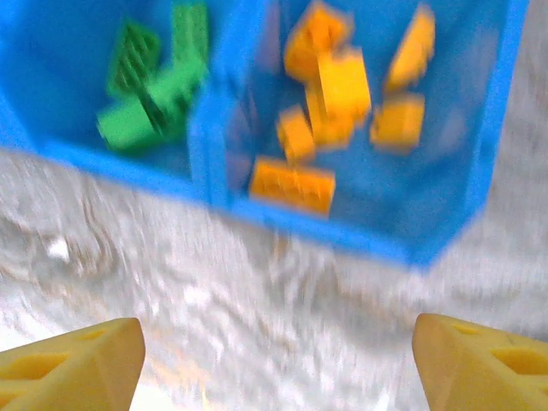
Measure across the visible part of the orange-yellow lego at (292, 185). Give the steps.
Real size ≈ 6.5 cm
Endpoints: (253, 177), (333, 195)
Apparent size = √((333 - 253)² + (195 - 177)²) = 82 px
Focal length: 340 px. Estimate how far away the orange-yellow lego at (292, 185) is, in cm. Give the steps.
Distance from the camera = focal length × real size / apparent size = 340 × 6.5 / 82 = 27.0 cm
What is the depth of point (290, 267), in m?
0.280
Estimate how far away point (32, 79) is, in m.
0.228
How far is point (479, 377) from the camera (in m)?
0.065
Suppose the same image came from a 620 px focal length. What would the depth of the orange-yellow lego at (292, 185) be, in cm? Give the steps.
Distance from the camera = focal length × real size / apparent size = 620 × 6.5 / 82 = 49.1 cm
